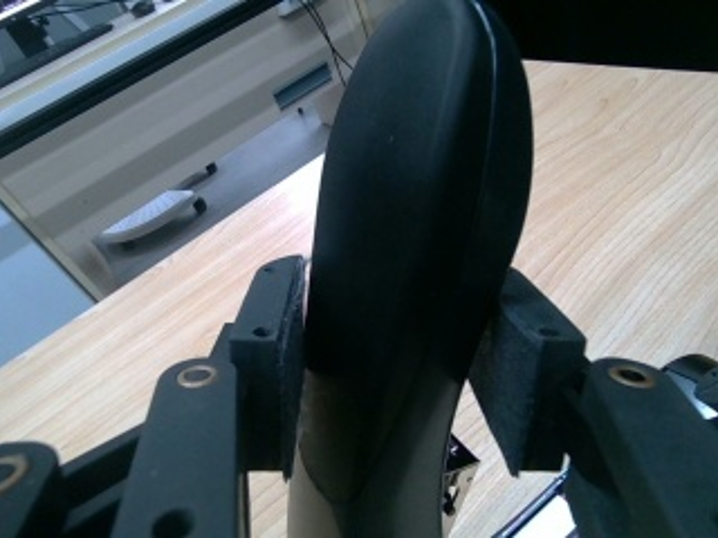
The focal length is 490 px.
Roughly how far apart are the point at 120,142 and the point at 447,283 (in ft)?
4.949

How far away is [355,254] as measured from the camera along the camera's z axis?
8.5cm

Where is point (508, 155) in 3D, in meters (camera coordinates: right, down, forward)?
(0.022, -0.017, 0.075)

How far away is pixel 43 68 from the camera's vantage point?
131.5 cm

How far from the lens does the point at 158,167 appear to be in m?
1.466

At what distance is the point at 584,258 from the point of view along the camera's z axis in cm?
34.6

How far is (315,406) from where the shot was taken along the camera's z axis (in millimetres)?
93

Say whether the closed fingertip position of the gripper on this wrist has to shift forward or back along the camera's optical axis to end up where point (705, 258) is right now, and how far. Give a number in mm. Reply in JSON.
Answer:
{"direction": "forward", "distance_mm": 199}

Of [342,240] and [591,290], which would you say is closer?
[342,240]

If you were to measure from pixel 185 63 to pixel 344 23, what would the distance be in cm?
51.7

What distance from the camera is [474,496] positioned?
0.828 feet

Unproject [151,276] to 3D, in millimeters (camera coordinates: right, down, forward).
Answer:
(-229, 9, 525)

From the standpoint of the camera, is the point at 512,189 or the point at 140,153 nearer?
the point at 512,189

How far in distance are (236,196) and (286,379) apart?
1.991 meters

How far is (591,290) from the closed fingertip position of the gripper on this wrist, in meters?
0.257

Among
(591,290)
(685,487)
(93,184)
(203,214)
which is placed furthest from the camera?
(203,214)

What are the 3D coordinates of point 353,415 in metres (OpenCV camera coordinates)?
(-0.001, 0.026, 0.085)

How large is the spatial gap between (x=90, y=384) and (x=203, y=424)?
43.2 centimetres

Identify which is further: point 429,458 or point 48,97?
point 48,97

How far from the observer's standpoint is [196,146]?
1518 millimetres

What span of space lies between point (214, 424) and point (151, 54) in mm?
1173

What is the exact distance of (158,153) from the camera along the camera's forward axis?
144.9 cm

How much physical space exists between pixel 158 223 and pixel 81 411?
1659 millimetres

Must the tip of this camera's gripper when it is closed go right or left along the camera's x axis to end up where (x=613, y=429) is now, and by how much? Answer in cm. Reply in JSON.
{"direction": "right", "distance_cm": 2.8}

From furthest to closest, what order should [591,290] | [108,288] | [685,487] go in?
[108,288] → [591,290] → [685,487]

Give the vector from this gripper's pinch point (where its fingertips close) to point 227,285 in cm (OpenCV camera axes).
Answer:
(-13.1, 0.9, 35.2)

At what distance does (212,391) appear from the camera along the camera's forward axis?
66 mm
